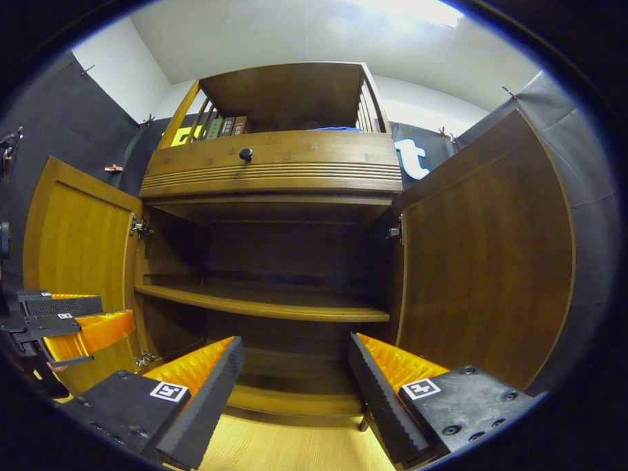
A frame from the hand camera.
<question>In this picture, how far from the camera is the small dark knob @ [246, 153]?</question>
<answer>36.4 cm</answer>
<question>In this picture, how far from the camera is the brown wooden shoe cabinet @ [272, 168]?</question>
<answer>37.4 cm</answer>
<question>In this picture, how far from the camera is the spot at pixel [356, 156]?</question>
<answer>37.3 cm</answer>
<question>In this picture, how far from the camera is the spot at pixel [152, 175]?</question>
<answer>38.0 cm</answer>
